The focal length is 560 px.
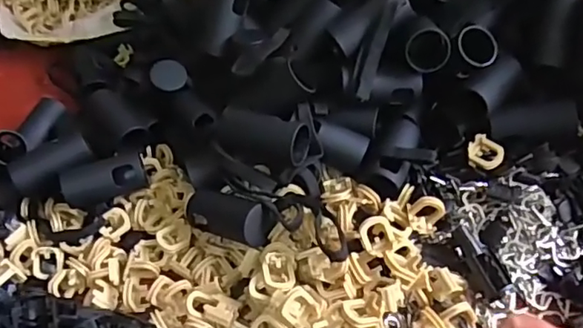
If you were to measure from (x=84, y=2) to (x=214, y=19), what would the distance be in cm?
21.8

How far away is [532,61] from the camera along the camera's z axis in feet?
1.416

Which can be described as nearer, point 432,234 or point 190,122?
point 432,234

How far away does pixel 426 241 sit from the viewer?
15.91 inches

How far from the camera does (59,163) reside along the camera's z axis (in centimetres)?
43.4

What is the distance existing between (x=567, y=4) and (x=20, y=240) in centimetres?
44.7

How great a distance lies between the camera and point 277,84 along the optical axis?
1.426 ft

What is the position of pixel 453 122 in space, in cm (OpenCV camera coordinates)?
(12.3, -3.1, 42.7)

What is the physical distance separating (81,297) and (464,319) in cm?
27.6

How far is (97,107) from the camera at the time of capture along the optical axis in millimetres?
483

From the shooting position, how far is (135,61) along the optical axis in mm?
540

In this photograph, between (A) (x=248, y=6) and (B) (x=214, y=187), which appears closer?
(B) (x=214, y=187)

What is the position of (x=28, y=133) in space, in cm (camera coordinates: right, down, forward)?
(-23.1, -2.6, 49.3)

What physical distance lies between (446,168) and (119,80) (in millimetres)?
307

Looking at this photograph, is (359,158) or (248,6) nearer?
(359,158)

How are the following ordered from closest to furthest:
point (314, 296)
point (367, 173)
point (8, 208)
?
1. point (314, 296)
2. point (367, 173)
3. point (8, 208)

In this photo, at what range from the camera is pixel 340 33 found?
412 mm

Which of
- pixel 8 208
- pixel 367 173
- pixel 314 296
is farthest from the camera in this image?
pixel 8 208

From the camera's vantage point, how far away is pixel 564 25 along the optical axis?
41.6 cm

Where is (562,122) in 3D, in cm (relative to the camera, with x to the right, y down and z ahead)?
(20.0, -3.1, 41.4)

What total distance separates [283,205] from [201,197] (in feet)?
0.211

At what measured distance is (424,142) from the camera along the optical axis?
43.8 centimetres

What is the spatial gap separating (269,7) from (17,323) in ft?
1.035
